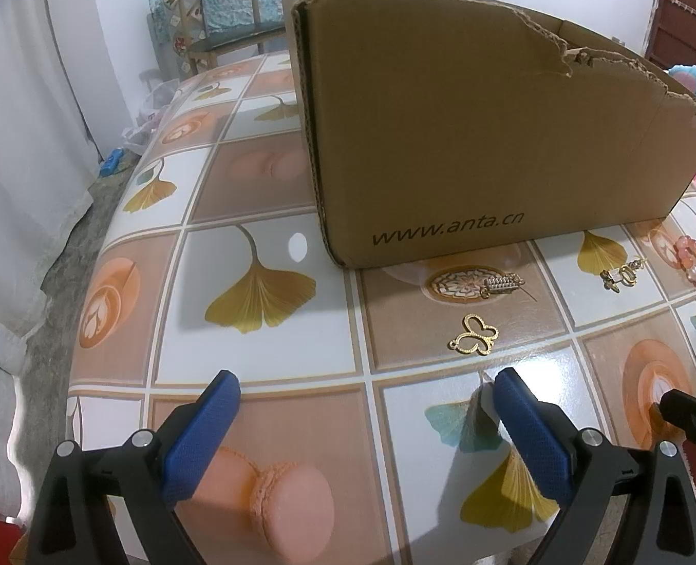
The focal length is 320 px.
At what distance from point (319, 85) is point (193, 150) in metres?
0.213

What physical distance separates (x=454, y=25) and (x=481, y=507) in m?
0.156

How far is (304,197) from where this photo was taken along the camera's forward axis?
18.6 centimetres

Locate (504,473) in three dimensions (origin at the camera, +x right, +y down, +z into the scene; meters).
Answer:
(0.059, 0.073, 0.094)

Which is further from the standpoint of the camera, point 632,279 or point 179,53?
point 179,53

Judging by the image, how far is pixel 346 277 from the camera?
0.494ft

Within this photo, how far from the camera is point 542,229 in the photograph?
0.150m

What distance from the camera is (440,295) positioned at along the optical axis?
0.142 meters

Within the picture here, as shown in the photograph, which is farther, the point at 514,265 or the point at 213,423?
the point at 514,265

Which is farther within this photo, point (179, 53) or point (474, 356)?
point (179, 53)

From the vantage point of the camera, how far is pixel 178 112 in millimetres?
306

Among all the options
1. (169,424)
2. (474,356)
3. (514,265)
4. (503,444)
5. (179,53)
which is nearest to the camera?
(169,424)

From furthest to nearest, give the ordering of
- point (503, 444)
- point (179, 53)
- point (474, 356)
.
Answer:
point (179, 53)
point (474, 356)
point (503, 444)

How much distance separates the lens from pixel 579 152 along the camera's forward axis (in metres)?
0.102

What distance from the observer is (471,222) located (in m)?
0.135

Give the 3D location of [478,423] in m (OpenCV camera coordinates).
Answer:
(0.051, 0.055, 0.107)

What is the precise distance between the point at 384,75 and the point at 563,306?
13.5 cm

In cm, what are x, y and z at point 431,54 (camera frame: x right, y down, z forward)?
(2.2, -6.3, 6.8)

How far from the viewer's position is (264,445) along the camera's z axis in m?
0.107

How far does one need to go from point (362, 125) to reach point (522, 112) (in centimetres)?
5.7

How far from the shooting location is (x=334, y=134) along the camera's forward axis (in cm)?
8.8

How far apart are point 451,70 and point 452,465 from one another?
0.133 meters

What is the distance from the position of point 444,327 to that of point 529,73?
0.107 meters
